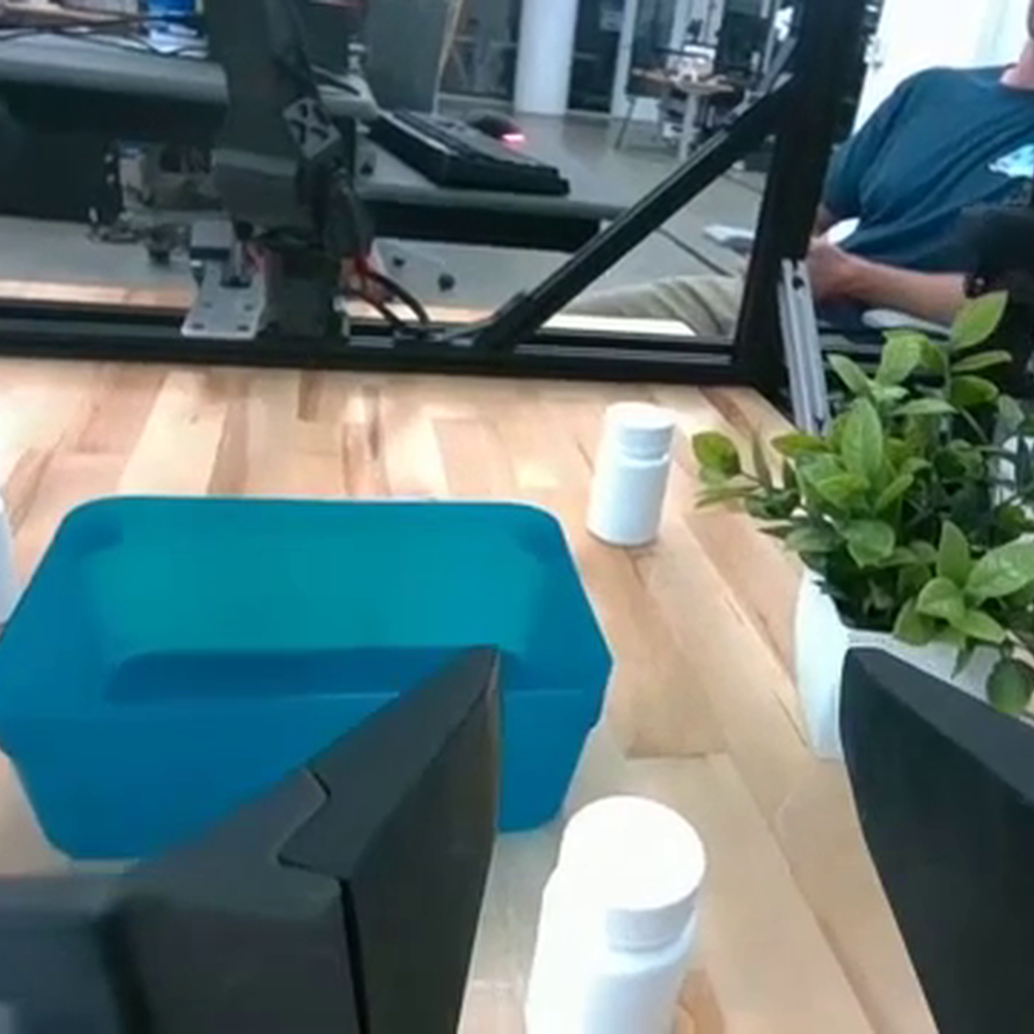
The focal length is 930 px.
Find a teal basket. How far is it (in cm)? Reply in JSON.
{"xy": [228, 618], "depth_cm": 38.4}
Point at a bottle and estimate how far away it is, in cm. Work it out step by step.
Pixel: (618, 917)
Opposite edges: (543, 909), (693, 932)
Apparent size = √((693 - 543)² + (932 - 909)²) = 152 px
Physical size ≈ 3.8 cm
Depth = focal length × physical size / apparent size = 930 × 3.8 / 152 = 23.2 cm
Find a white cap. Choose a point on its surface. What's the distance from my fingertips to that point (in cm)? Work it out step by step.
Where the fingertips would meet: pixel (677, 689), depth ≈ 11.0 cm
White cap: pixel (630, 857), depth ≈ 22.9 cm
Forward = object depth - fingertip depth = 22.9 - 11.0 = 11.9 cm
Right of the fingertips ≈ 0.0 cm
Down from the fingertips ≈ 6.2 cm
Distance = √(forward² + right² + down²) = √(11.9² + 0.0² + 6.2²) = 13.4 cm
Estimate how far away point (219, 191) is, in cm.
60.8
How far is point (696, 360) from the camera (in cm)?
76.5
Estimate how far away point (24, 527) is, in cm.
44.9
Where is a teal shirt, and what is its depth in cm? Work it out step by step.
Pixel: (943, 156)
Opposite edges: (893, 264), (978, 69)
Apparent size = √((978 - 893)² + (264 - 69)²) = 213 px
Physical size ≈ 25.0 cm
Depth = focal length × physical size / apparent size = 930 × 25.0 / 213 = 109.2 cm
